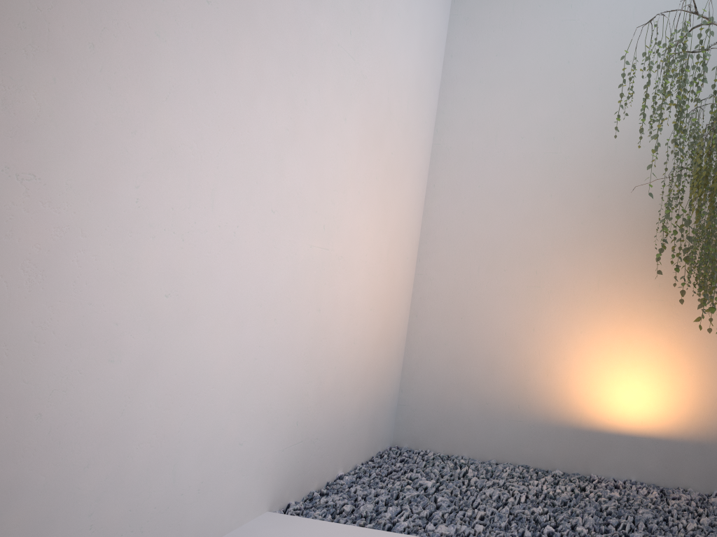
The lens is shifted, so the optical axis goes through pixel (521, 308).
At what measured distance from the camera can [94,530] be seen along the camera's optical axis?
158cm

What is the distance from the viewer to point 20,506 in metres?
1.36

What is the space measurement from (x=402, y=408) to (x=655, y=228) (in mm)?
2008

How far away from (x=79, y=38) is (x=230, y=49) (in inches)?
21.7

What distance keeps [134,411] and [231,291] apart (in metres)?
0.51

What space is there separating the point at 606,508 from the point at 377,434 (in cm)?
147

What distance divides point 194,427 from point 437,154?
2506 mm

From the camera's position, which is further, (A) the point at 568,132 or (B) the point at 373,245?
(A) the point at 568,132

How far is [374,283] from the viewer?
10.7 ft

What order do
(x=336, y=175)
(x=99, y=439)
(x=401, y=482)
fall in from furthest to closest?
1. (x=401, y=482)
2. (x=336, y=175)
3. (x=99, y=439)

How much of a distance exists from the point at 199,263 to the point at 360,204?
1.19 m

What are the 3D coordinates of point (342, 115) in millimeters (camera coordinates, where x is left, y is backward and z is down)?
(835, -2653, -869)

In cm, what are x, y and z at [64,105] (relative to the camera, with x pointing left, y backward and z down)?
(106, -134, -46)

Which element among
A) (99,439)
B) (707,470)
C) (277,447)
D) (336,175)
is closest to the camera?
(99,439)

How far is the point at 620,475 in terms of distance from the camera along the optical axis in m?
3.71

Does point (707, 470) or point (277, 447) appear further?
point (707, 470)

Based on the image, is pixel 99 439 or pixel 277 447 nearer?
pixel 99 439

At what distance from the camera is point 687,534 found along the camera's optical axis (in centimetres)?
288

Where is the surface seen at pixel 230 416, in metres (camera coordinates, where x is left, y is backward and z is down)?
(1.05, -2.11, 0.39)

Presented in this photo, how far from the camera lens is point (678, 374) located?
3.69m

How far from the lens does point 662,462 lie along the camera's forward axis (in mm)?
3683

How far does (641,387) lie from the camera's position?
3.71 m

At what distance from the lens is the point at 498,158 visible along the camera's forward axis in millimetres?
3880
